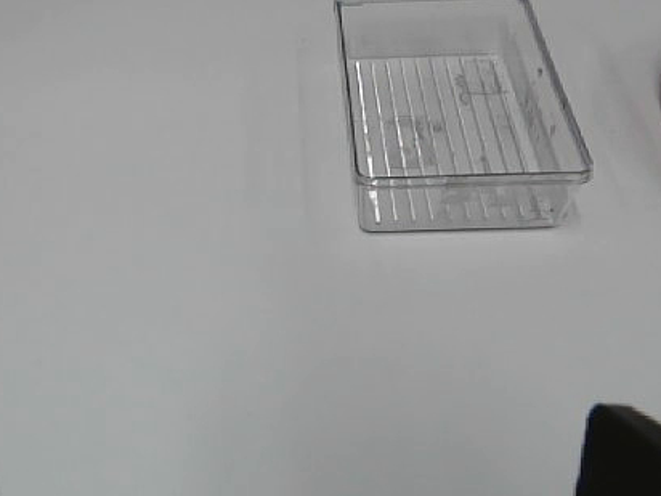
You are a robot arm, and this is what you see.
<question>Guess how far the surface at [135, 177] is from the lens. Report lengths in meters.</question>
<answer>Its depth is about 0.502 meters.</answer>
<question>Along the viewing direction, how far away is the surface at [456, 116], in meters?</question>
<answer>About 0.552 meters from the camera.</answer>
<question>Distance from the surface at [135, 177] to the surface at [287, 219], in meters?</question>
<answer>The distance is about 0.104 meters.</answer>
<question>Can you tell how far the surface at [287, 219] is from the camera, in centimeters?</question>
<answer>Approximately 48.3 centimeters.</answer>
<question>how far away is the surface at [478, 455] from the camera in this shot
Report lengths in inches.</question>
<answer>The depth is 15.2 inches.</answer>
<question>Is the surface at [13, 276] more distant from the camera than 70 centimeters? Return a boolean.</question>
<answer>false</answer>
